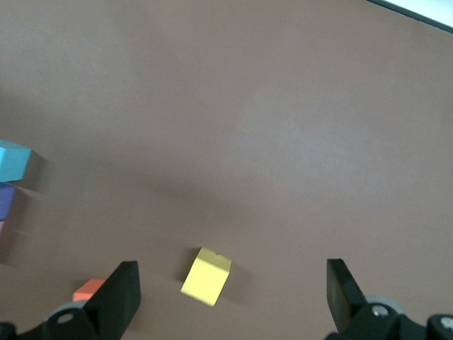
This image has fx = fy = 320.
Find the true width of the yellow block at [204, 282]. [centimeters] 5.7
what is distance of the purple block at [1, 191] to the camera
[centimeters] 54.1
